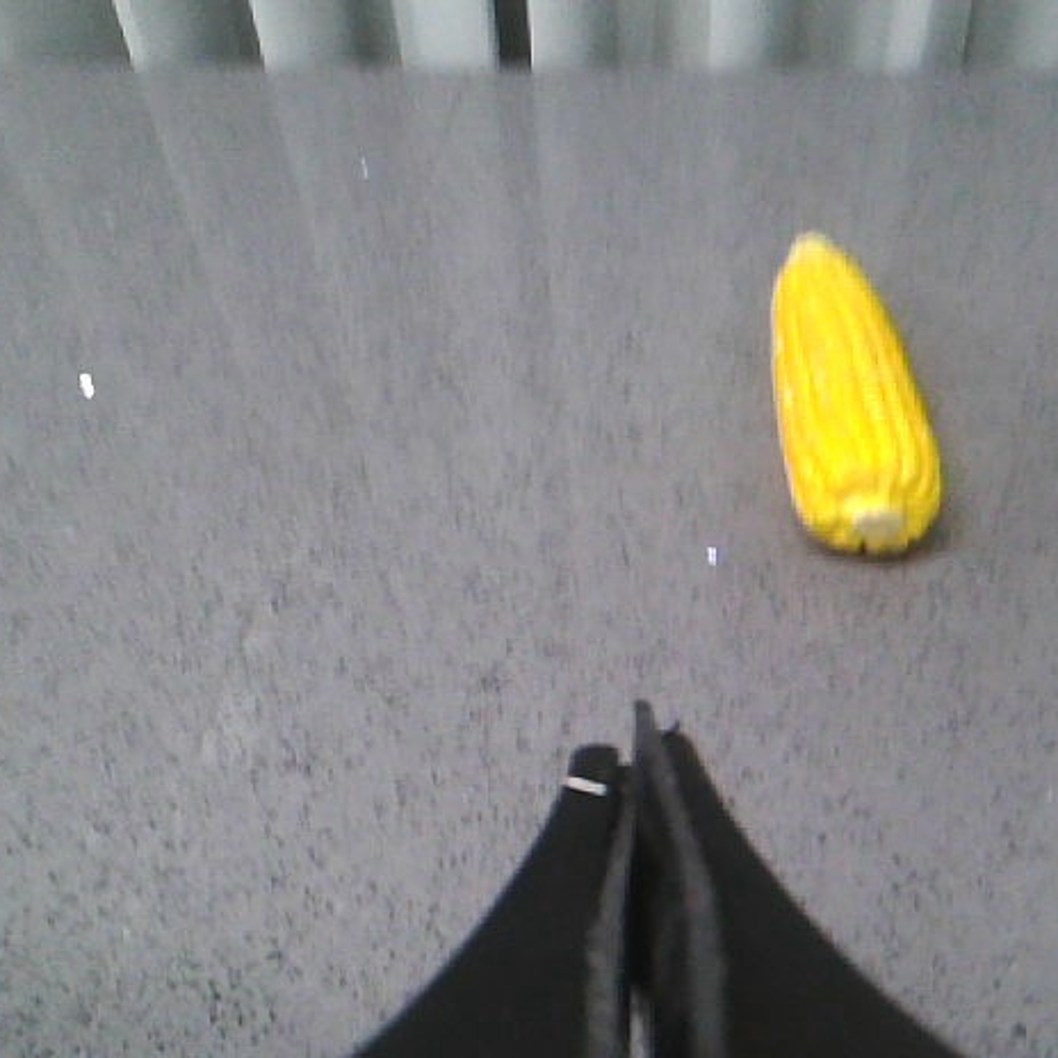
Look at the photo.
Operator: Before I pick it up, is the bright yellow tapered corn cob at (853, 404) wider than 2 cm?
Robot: Yes.
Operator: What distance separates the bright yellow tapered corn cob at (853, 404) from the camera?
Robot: Around 0.388 m.
